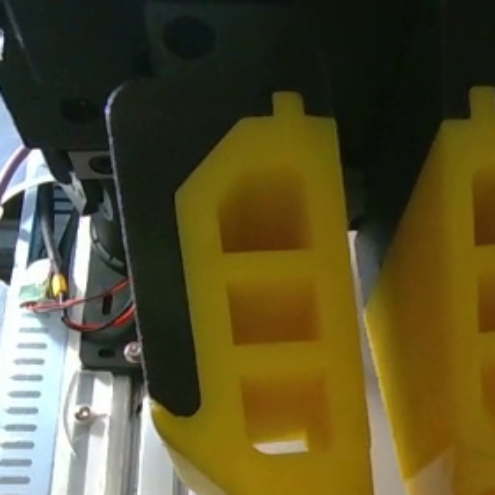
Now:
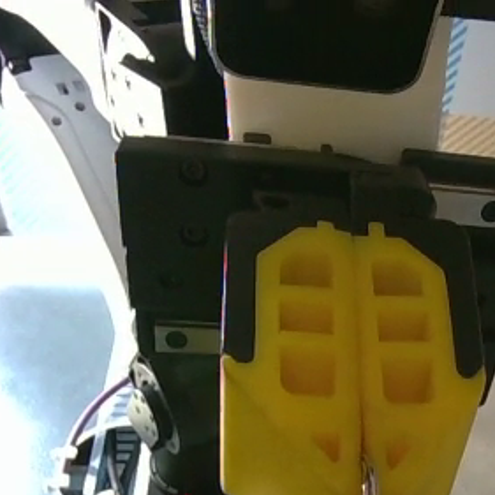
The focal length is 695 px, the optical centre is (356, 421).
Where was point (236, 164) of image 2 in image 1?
moved
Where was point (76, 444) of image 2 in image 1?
[1, 202]
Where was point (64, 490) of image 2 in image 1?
out of view
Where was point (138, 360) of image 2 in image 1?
hidden
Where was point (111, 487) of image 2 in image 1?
[47, 255]
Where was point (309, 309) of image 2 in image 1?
moved
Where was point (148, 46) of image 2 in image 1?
out of view
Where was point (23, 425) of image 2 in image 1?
out of view
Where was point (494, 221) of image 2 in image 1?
moved
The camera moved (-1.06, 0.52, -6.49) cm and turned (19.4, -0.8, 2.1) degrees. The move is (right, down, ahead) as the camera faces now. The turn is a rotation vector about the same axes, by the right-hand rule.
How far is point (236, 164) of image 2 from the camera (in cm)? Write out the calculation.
In image 1: it moved, so can't triangulate
Depth by eye ≈ 15.4 cm
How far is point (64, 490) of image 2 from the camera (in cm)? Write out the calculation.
In image 1: out of view, so can't triangulate
Depth by eye ≈ 52.4 cm
